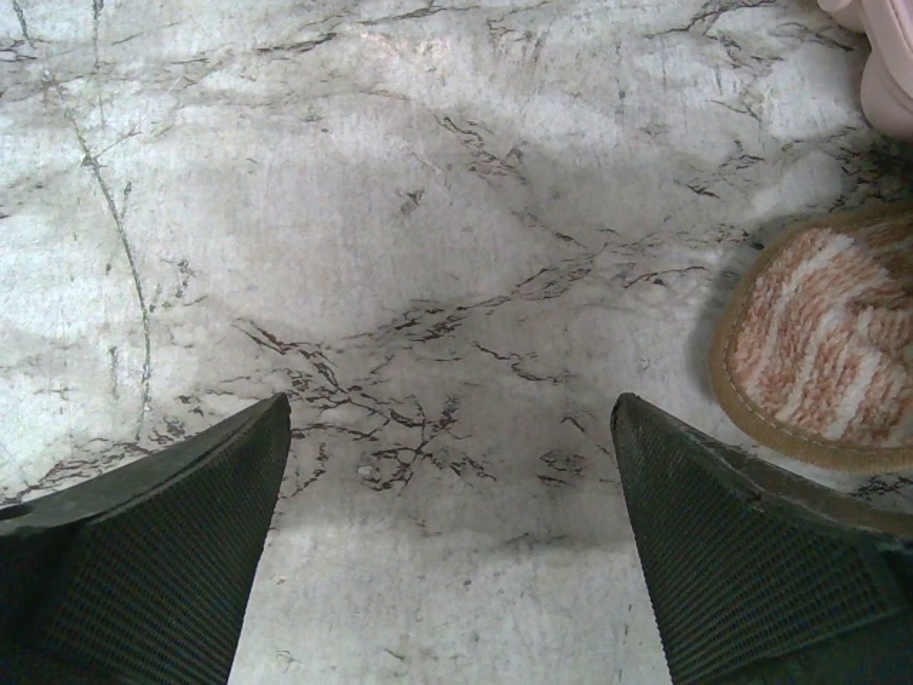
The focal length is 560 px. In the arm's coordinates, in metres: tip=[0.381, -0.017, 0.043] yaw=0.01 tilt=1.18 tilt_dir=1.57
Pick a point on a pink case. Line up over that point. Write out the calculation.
Pink case: pixel (889, 86)
Going straight down, the gripper lands at: (440, 431)
Error right in the image ~ 0.146 m
Error up in the image ~ 0.108 m
Image right, in the arm's axes = (cos(yaw), sin(yaw)) = (cos(0.01), sin(0.01)) = (1.000, 0.010)
Image up, in the arm's axes = (-sin(yaw), cos(yaw)) = (-0.010, 1.000)
Move = error right * image right + error up * image up = 0.146 * (1.000, 0.010) + 0.108 * (-0.010, 1.000) = (0.145, 0.109) m
Target = tip + move = (0.381, -0.017) + (0.145, 0.109) = (0.526, 0.092) m
Length of the move = sqrt(0.145**2 + 0.109**2) = 0.181 m
Lined up to begin with (within 0.02 m)? 0.181 >= 0.02, so no
